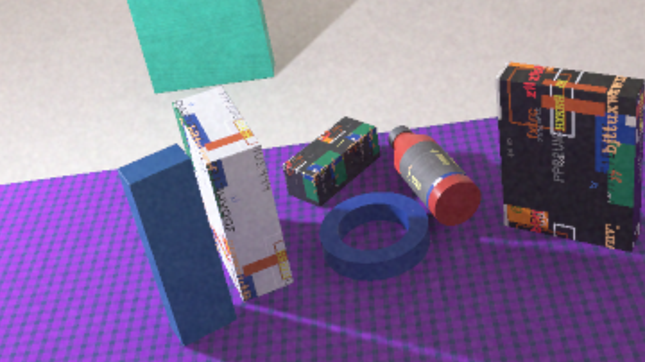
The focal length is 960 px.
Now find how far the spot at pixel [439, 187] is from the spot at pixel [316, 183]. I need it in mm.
146

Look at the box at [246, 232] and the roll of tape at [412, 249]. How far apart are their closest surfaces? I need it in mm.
41

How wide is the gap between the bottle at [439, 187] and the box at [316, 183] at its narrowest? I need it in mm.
14

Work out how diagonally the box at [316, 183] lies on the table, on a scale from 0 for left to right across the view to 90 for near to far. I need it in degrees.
49

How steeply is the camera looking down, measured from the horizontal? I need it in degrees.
36

